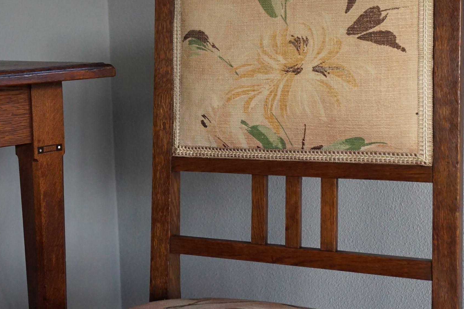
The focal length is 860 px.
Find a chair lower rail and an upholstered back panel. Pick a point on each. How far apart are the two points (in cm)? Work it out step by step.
Chair lower rail: at (303, 256), depth: about 133.2 cm
Upholstered back panel: at (306, 61), depth: about 133.6 cm
Gap across the image: about 30.5 cm
Depth gap = 133.6 - 133.2 = 0.4 cm
Straight-line distance = sqrt(gap across the image^2 + depth gap^2) = sqrt(30.5^2 + 0.4^2) = 30.5 cm
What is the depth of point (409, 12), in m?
1.28
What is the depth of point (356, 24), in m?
1.31
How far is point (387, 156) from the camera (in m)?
1.29
